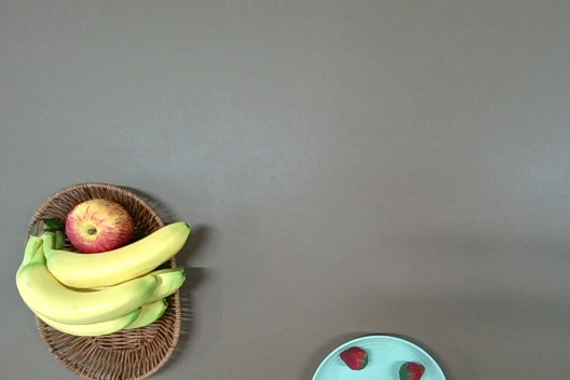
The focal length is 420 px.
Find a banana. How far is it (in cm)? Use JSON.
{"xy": [113, 267], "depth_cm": 50.4}
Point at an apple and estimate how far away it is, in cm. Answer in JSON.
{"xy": [98, 226], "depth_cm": 51.5}
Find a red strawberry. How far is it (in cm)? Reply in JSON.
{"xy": [355, 356], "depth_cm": 57.8}
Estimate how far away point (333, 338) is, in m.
0.60
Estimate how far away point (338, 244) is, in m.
0.58
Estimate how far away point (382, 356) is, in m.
0.60
